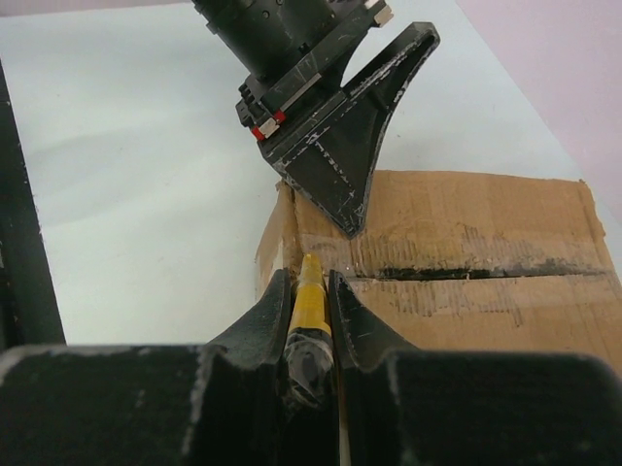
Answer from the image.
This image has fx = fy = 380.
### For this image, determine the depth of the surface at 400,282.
23.3 centimetres

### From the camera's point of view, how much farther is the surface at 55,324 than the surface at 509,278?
8.2 centimetres

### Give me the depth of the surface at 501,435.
2.9 centimetres

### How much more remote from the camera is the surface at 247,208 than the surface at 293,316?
32.2 centimetres

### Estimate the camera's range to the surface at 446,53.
61.0 centimetres

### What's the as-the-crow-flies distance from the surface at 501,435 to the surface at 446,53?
68.6 centimetres

